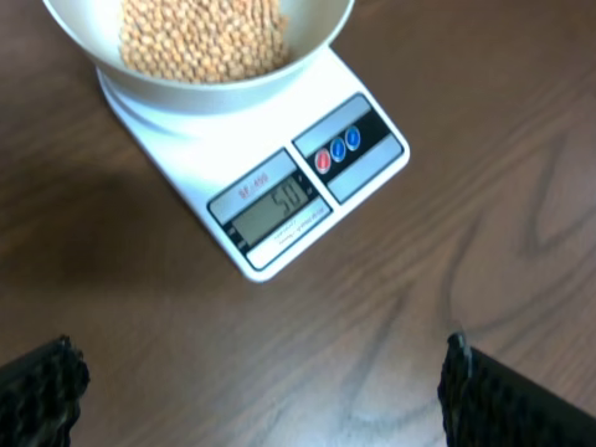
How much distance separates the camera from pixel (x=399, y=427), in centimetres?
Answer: 26.9
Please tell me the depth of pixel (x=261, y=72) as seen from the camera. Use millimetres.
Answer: 260
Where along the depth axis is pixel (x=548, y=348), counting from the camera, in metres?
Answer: 0.305
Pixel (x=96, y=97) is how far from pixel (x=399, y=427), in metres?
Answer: 0.308
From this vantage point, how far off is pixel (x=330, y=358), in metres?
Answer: 0.270
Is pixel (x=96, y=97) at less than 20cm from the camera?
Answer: no
